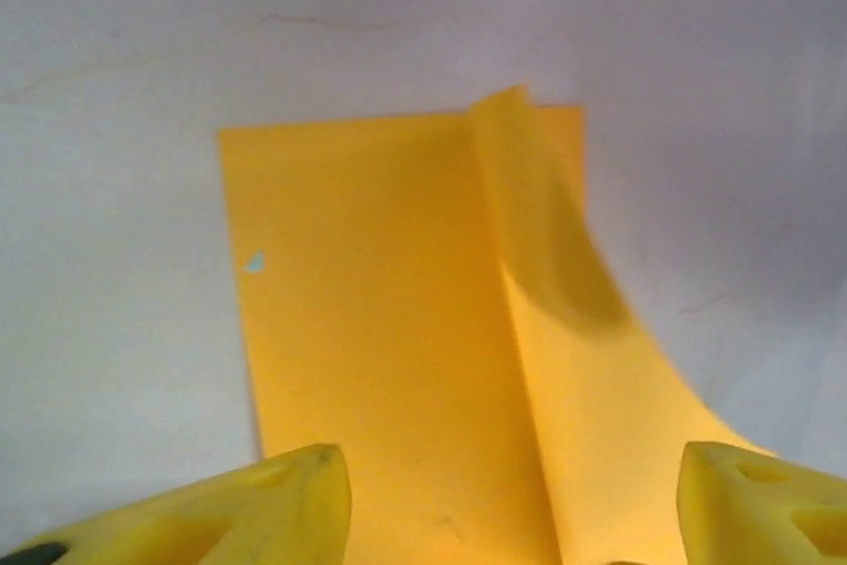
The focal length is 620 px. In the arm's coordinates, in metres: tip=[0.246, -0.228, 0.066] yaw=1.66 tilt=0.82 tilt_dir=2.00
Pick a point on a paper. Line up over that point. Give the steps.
Paper: at (440, 327)
Going straight down, the gripper lands at: (337, 377)
Error right in the image ≈ 0.027 m
Error up in the image ≈ 0.005 m
Image right, in the arm's axes = (cos(yaw), sin(yaw)) = (cos(1.66), sin(1.66)) = (-0.089, 0.996)
Image up, in the arm's axes = (-sin(yaw), cos(yaw)) = (-0.996, -0.089)
Move = error right * image right + error up * image up = 0.027 * (-0.089, 0.996) + 0.005 * (-0.996, -0.089) = (-0.007, 0.026) m
Goal = tip + move = (0.246, -0.228) + (-0.007, 0.026) = (0.239, -0.202) m
Distance to move = sqrt((-0.007)^2 + 0.026^2) = 0.027 m
Lined up before moving (within 0.02 m)? 0.027 >= 0.02, so no
